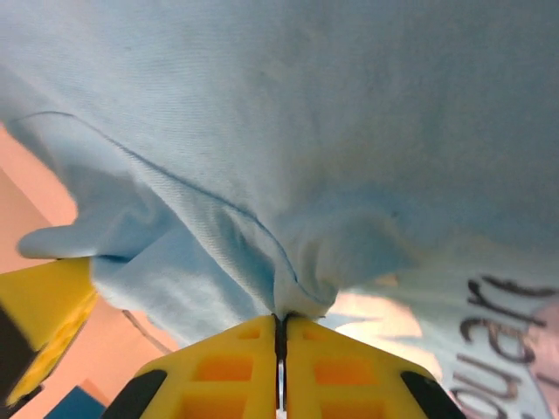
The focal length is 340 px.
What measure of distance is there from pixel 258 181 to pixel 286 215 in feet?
0.04

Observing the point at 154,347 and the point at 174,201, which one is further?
the point at 154,347

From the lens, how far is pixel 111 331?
0.60m

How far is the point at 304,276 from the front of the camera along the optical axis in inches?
3.49

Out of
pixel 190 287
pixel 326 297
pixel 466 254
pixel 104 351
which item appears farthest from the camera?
pixel 104 351

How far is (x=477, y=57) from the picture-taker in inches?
1.73

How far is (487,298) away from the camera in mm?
67

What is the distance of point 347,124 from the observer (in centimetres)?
6.2

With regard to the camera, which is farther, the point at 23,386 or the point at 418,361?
the point at 23,386

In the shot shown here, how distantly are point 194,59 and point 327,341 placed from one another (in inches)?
2.68

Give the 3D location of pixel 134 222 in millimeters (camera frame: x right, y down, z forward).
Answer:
(-61, 5, 146)

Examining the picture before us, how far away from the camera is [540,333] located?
0.06 meters

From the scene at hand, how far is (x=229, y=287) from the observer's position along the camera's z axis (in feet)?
0.40

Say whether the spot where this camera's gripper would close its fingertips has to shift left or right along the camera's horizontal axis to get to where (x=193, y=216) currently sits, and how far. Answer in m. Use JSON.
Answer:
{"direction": "left", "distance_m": 0.028}

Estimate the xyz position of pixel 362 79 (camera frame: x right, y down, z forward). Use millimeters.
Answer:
(14, -21, 55)

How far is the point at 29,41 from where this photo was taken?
0.362 feet

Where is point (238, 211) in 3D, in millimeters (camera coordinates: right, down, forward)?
(-12, 1, 100)

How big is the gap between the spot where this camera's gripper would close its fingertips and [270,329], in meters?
0.01

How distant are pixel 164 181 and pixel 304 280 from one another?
2.14 inches

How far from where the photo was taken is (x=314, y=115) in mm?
66

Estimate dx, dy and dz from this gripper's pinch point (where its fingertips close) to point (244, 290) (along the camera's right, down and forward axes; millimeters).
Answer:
(-12, -7, 18)

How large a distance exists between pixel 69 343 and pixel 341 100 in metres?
0.17

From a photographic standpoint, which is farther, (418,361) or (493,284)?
(418,361)

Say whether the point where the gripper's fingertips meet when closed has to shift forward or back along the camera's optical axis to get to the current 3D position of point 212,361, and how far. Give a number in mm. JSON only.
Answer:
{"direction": "back", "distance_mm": 24}

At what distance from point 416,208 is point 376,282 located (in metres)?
0.03

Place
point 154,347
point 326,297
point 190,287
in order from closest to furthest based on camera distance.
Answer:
point 326,297
point 190,287
point 154,347
